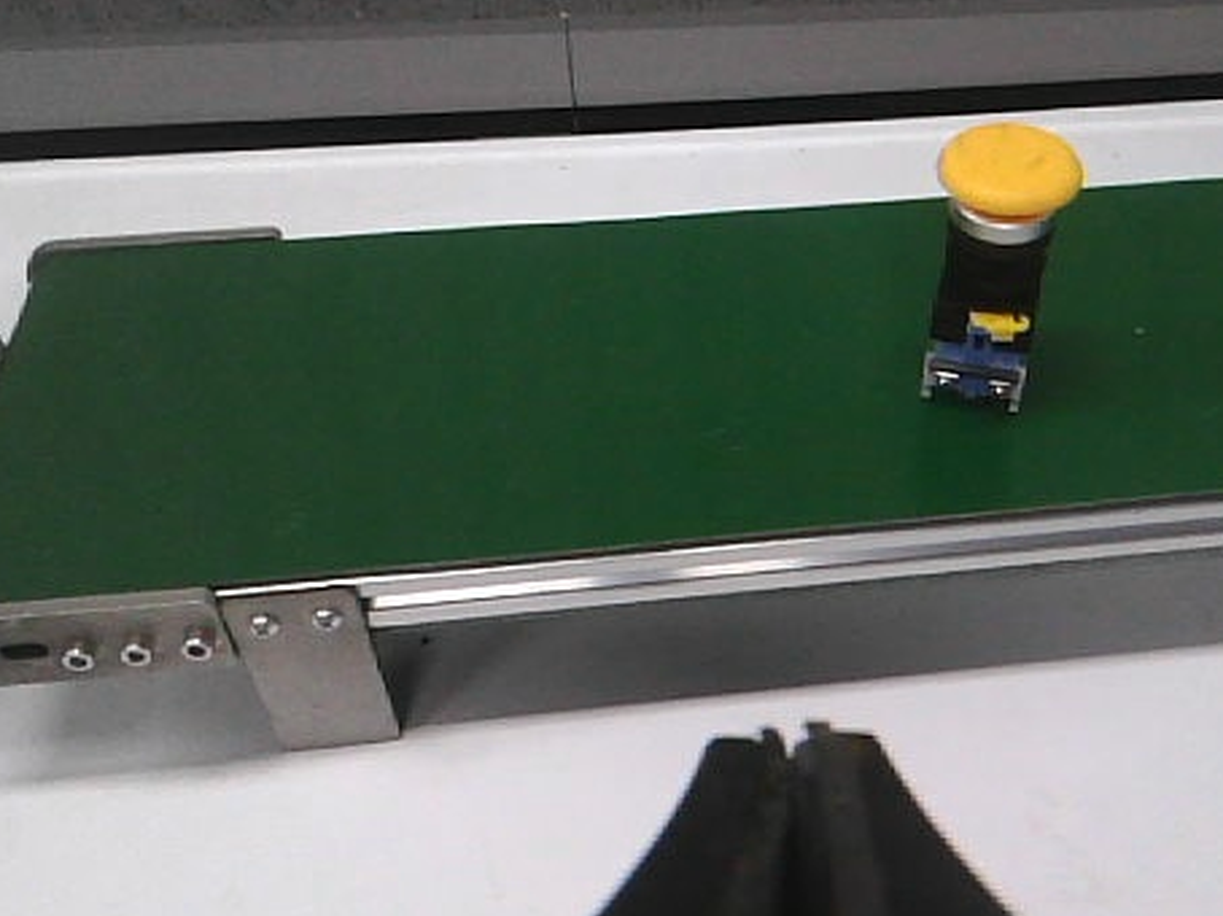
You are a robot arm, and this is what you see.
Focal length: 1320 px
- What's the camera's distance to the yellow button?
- about 33.5 cm
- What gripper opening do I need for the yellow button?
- about 3.6 cm
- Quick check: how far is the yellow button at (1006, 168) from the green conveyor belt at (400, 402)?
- about 18.3 cm
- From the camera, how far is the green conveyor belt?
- about 38.3 cm
